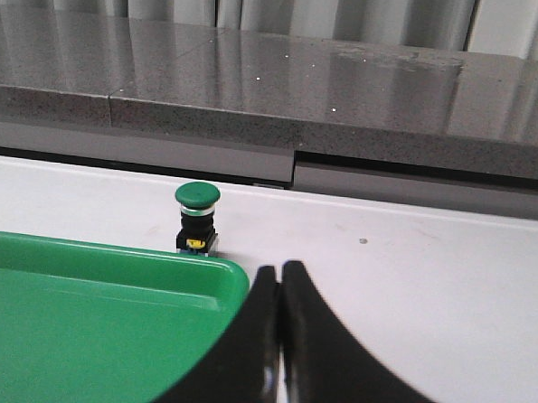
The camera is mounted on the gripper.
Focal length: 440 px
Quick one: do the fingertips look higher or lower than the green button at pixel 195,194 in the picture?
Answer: lower
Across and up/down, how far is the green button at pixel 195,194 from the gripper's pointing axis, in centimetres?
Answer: 7.3 centimetres to the left; 7.6 centimetres down
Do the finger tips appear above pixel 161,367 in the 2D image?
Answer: yes
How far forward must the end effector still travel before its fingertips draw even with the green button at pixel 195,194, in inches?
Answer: 9.8 inches
